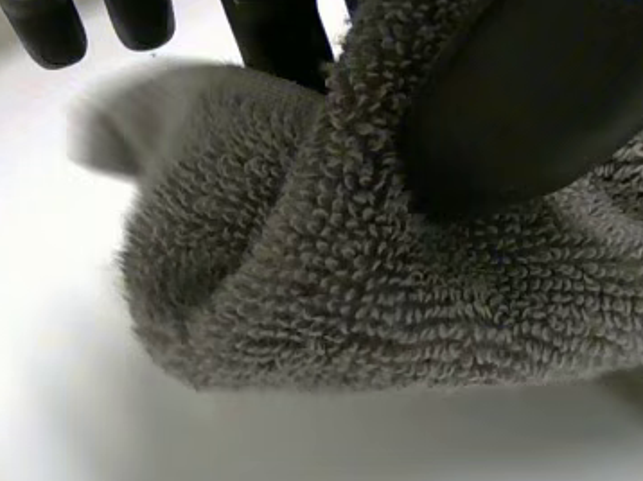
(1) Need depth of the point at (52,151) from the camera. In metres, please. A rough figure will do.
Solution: Approximately 0.46 m.
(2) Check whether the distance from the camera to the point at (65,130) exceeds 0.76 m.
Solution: No.
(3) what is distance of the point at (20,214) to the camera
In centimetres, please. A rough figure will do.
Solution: Approximately 42 cm.
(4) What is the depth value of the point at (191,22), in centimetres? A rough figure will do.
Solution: Approximately 57 cm.
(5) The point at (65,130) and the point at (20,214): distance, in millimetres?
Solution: Approximately 85 mm.
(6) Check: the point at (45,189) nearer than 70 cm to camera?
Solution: Yes.
